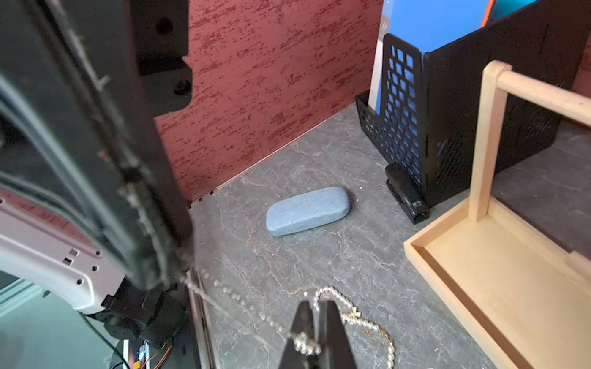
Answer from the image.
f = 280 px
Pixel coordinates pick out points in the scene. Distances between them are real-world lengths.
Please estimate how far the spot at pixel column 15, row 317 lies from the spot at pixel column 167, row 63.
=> I get 31.5in.
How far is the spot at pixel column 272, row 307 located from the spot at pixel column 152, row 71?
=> Roughly 16.6in.
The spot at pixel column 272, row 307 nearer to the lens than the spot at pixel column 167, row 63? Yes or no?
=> No
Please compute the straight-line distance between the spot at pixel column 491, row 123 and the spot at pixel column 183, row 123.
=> My estimate is 23.3in.
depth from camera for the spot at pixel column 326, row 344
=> It's roughly 3.0in from the lens.
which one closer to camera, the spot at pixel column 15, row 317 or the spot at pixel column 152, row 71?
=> That would be the spot at pixel column 152, row 71.
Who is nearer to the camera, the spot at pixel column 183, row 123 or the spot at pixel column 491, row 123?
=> The spot at pixel column 491, row 123 is in front.
